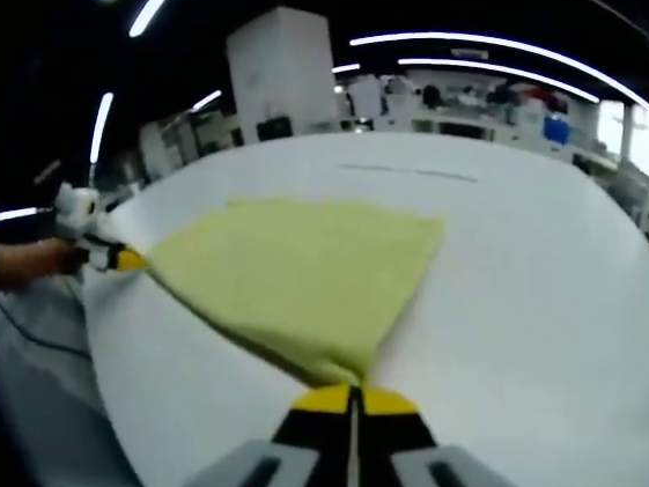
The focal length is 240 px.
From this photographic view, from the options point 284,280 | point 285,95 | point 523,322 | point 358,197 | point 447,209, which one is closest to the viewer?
point 523,322

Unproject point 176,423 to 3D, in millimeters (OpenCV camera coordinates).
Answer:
(-105, 114, 107)

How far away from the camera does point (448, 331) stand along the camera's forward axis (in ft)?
0.458

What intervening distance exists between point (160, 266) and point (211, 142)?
5.783 metres

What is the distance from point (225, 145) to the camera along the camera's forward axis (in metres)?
4.890

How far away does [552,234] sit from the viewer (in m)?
0.208

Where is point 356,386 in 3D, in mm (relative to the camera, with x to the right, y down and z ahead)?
(15, 72, 107)

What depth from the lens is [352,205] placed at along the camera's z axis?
0.314 metres

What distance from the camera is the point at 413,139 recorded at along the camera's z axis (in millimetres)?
783

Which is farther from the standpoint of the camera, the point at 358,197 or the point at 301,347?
the point at 358,197

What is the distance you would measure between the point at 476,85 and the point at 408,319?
6.943 meters

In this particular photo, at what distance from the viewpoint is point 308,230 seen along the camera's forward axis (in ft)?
0.887

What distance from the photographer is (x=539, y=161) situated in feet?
1.744

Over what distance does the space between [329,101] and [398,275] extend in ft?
8.931

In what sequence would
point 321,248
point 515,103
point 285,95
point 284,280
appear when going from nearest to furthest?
point 284,280, point 321,248, point 285,95, point 515,103

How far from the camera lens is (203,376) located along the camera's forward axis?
140 millimetres

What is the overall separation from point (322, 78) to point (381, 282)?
3.405 m

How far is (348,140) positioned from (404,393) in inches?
35.99

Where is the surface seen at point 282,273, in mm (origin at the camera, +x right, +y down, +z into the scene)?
(-36, 26, 209)

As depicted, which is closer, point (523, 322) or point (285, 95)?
point (523, 322)

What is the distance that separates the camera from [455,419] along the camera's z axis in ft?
0.292

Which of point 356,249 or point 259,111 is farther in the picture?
point 259,111

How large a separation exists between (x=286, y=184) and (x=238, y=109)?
3.023 meters
